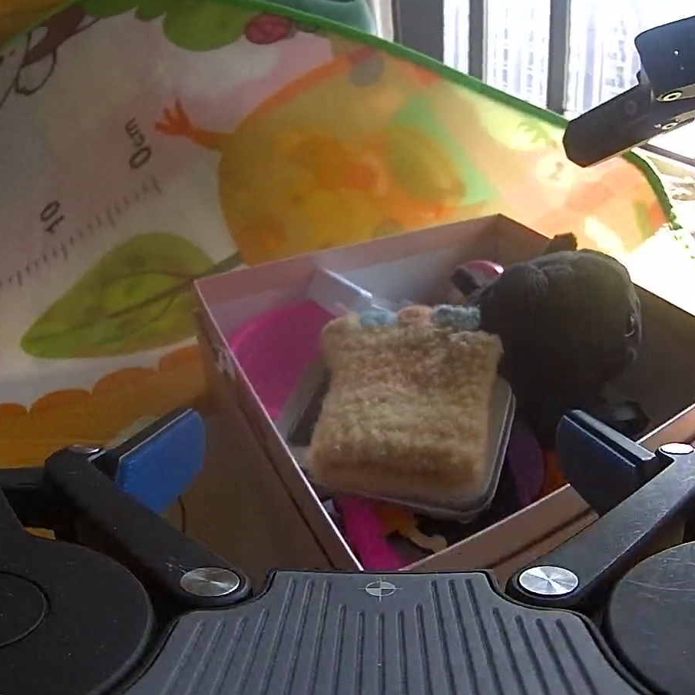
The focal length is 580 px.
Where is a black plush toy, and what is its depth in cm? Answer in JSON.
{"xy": [569, 315], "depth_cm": 22.4}
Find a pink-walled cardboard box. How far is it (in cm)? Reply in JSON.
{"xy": [254, 307], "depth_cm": 29.9}
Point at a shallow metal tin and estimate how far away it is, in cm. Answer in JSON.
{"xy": [488, 480], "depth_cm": 18.8}
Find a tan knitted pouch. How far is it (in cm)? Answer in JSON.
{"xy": [408, 399], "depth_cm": 20.9}
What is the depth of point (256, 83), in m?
0.460
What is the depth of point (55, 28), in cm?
51.8
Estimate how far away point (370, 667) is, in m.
0.048
